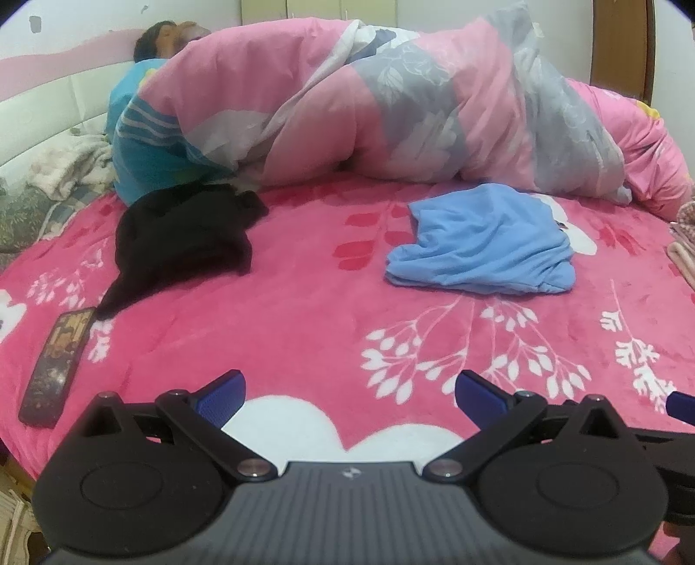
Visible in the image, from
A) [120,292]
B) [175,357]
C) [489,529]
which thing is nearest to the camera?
[489,529]

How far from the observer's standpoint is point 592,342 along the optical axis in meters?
0.272

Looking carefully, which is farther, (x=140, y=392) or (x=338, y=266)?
(x=338, y=266)

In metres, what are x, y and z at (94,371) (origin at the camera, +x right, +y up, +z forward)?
(-0.254, -0.074, 0.244)

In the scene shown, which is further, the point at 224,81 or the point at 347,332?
the point at 224,81

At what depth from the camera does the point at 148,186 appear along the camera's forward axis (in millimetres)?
478

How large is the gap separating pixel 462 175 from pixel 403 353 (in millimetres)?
418

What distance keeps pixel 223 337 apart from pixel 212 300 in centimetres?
5.7

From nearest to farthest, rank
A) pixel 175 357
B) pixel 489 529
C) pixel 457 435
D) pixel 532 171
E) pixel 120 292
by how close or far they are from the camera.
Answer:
pixel 489 529
pixel 457 435
pixel 175 357
pixel 120 292
pixel 532 171

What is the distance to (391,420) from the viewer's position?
229mm

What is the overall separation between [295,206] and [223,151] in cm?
15.5

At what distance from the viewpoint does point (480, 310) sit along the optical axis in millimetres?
320

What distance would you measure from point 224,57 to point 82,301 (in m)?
0.388

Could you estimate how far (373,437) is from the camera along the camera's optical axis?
0.713 feet

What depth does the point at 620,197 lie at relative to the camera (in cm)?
56.2

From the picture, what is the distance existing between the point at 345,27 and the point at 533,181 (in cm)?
45.0

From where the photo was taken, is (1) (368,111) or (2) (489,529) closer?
(2) (489,529)

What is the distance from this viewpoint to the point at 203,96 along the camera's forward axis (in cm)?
37.4

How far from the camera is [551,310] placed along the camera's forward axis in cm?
31.6

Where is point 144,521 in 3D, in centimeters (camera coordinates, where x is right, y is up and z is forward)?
(-3.4, -3.8, 3.7)

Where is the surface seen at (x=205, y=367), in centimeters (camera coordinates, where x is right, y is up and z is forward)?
(-12.4, -6.1, 25.8)

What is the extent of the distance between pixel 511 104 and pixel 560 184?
0.196 metres

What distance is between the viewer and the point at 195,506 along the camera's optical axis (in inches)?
1.72
